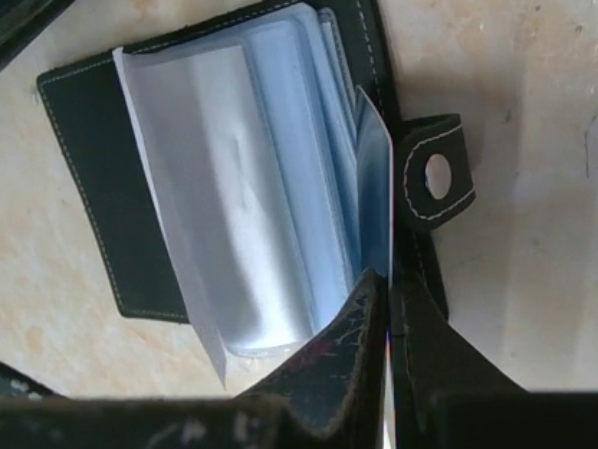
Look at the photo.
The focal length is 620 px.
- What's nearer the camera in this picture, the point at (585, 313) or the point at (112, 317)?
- The point at (585, 313).
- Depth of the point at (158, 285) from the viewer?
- 26.1 centimetres.
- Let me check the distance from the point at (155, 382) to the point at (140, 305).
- 4.3 centimetres.
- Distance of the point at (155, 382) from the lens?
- 29.7 centimetres.
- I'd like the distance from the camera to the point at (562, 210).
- 14.8 centimetres.
